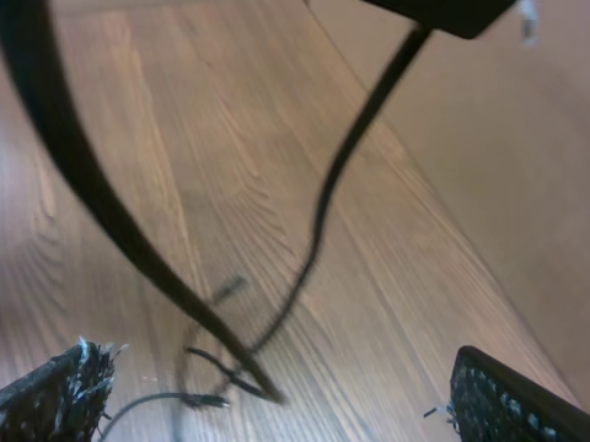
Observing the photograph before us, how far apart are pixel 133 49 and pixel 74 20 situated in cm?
14.3

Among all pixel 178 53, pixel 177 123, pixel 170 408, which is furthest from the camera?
pixel 178 53

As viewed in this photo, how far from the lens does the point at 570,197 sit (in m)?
0.435

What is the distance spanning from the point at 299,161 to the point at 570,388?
18.37 inches

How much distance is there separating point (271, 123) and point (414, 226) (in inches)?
11.24

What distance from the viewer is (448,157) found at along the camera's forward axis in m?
0.592

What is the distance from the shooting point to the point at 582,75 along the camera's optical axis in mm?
395

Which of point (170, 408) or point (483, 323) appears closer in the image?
point (170, 408)

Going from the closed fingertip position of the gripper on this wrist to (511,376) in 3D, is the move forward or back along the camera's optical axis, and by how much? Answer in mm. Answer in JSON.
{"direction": "back", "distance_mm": 18}

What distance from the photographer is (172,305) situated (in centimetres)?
48.0

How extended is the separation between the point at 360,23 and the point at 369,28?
0.096ft

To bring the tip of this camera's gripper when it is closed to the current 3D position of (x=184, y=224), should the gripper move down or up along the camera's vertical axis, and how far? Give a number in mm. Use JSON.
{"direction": "up", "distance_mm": 30}

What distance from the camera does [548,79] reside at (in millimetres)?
426

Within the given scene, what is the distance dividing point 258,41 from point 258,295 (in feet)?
1.732

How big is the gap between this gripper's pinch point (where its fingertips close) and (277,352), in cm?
39.2

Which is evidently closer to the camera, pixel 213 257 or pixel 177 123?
pixel 213 257

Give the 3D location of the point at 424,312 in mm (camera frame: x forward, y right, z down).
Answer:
(521, 168, 119)

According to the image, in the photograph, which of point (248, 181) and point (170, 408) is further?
point (248, 181)

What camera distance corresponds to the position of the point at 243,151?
62.4 cm

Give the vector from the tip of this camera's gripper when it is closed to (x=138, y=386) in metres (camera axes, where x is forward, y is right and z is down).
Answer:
(0.333, -0.168, 0.145)

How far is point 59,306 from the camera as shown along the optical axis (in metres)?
0.460

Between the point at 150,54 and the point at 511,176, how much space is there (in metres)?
0.628

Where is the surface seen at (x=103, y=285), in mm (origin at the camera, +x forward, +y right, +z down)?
(481, -234, 79)

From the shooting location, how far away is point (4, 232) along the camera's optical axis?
49.8cm

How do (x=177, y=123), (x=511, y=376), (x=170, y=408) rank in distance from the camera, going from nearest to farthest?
(x=511, y=376), (x=170, y=408), (x=177, y=123)

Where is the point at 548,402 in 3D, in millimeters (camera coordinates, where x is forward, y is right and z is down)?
(67, 42, 30)

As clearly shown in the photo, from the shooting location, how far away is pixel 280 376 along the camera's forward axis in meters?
0.454
